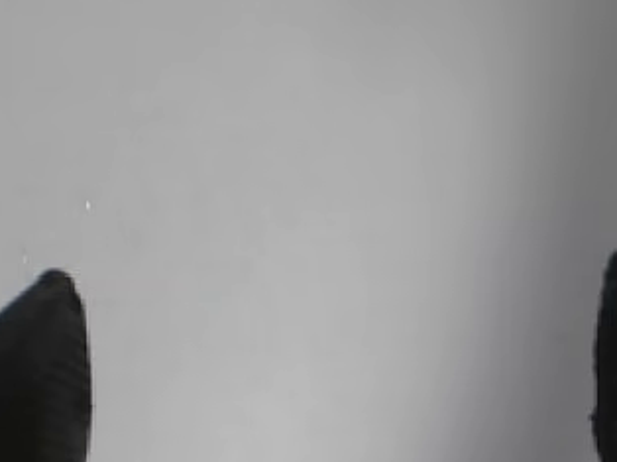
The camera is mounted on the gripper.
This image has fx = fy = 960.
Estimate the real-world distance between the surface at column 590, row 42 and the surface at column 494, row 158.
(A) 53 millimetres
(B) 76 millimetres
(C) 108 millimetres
(A)
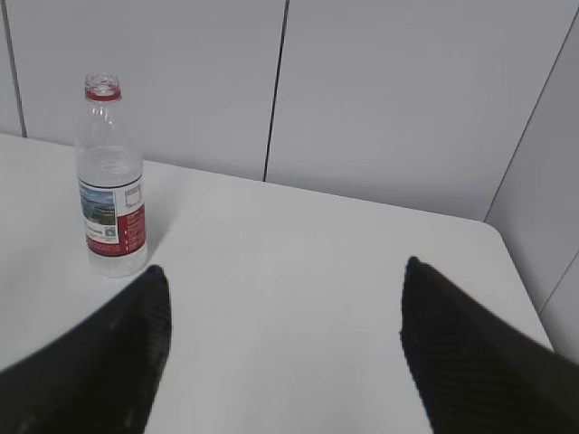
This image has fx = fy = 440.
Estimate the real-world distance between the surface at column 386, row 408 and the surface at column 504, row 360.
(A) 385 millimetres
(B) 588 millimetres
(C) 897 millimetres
(A)
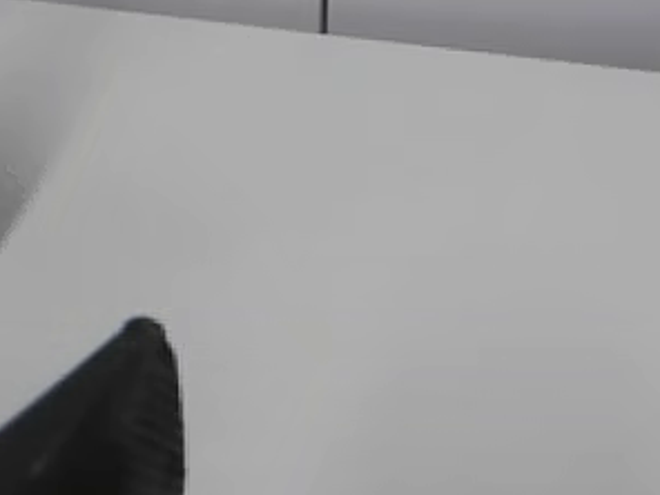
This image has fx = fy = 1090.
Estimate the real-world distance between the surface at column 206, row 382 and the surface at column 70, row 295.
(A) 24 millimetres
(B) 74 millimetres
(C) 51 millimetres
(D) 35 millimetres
(B)
